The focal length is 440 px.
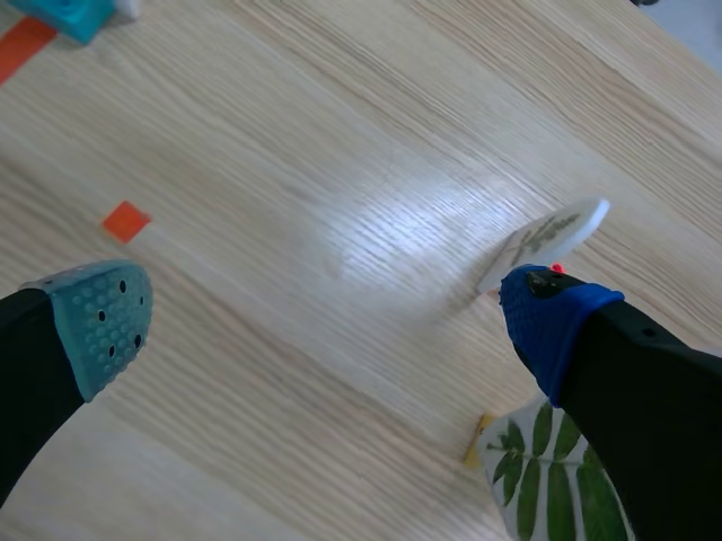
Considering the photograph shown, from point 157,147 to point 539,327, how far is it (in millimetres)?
252

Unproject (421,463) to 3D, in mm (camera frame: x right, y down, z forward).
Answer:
(32, 118, 265)

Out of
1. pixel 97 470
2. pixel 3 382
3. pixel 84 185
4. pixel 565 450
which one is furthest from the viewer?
pixel 84 185

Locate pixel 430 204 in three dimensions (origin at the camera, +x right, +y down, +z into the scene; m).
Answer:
(0.042, -0.043, 0.299)

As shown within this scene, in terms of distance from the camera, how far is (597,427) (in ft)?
0.276

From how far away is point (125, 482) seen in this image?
230 millimetres

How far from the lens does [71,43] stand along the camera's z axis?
0.875 feet

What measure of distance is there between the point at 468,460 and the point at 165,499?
17.4cm

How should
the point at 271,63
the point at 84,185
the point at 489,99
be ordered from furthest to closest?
the point at 489,99 > the point at 271,63 > the point at 84,185

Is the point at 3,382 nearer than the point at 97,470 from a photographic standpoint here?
Yes

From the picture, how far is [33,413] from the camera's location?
0.268 feet

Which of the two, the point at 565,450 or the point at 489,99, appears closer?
the point at 565,450

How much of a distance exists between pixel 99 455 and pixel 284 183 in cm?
18.4

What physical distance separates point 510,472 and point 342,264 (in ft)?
0.489

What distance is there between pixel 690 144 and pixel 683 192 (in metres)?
0.046

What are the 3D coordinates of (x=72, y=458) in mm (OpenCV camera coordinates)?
(-154, 99, 227)

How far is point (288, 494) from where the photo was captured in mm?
246

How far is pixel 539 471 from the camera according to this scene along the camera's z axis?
200mm

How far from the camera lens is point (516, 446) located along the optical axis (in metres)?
0.224

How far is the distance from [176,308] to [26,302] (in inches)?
6.94

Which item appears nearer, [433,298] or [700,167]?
[433,298]

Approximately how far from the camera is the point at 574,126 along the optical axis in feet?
1.112

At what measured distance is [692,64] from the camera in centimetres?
38.0
